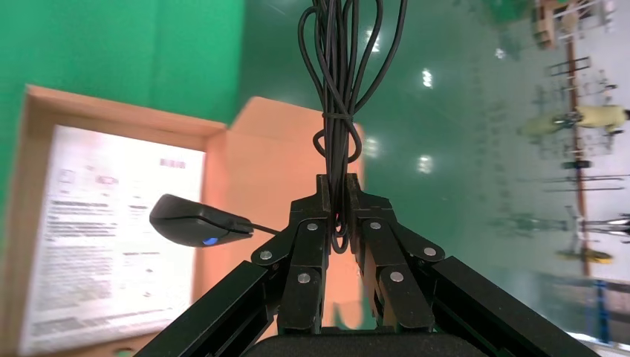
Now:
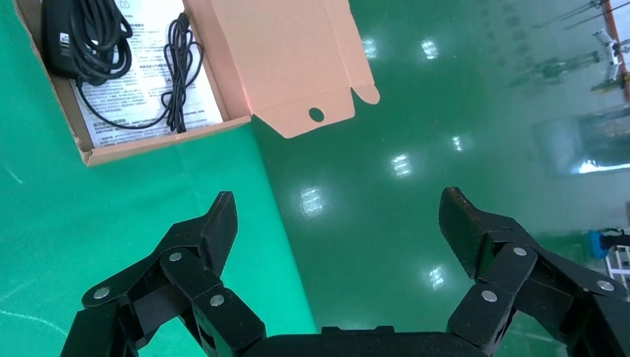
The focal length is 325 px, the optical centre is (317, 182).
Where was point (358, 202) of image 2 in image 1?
out of view
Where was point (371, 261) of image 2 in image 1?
out of view
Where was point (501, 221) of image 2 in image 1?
on the gripper
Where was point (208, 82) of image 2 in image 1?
[191, 256]
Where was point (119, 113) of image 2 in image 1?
[78, 294]
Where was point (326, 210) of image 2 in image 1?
out of view
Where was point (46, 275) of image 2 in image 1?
out of view
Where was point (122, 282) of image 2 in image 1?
on the gripper
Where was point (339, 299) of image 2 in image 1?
out of view
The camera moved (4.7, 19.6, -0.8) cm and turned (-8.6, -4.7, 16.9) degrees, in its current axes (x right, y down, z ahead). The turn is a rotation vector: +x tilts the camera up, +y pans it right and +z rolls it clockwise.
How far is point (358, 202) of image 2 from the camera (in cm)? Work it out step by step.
Match in image 1: out of view, so can't triangulate
Estimated depth ~ 57.2 cm
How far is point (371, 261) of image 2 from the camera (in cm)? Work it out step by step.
Match in image 1: out of view, so can't triangulate
Estimated depth ~ 57.3 cm
